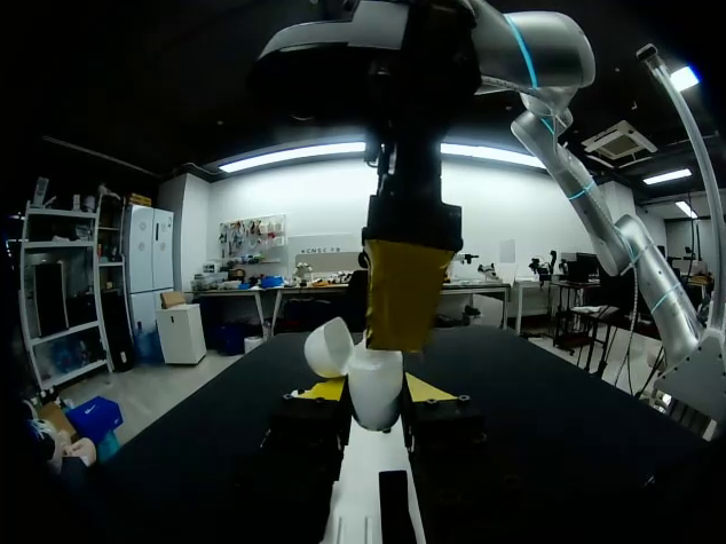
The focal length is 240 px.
Looking at this photo, is point (279, 370) or point (336, 175) farther from where the picture was taken?
Answer: point (336, 175)
Depth comparison between point (222, 124) and point (529, 407): which is farther?
Answer: point (222, 124)
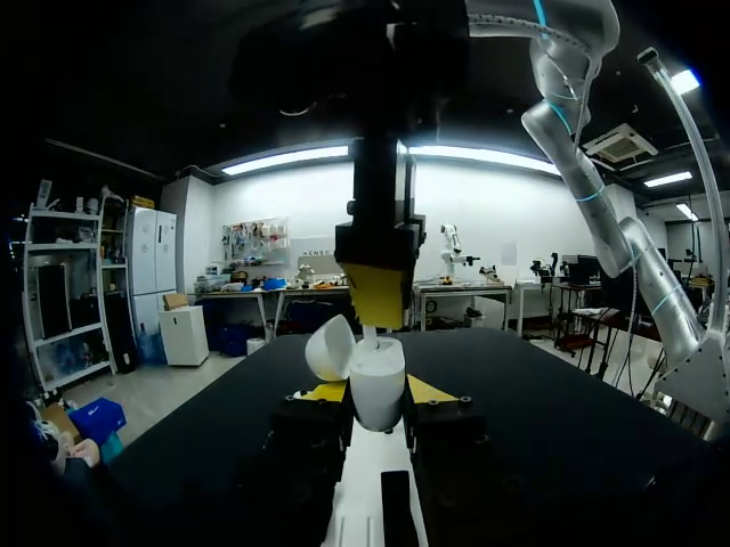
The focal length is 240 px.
Looking at this photo, is point (510, 259) or the earbud at (370, 335) farther from where the picture was taken?
Answer: point (510, 259)
Depth comparison between point (464, 204) and point (261, 435): which is farther?
Answer: point (464, 204)
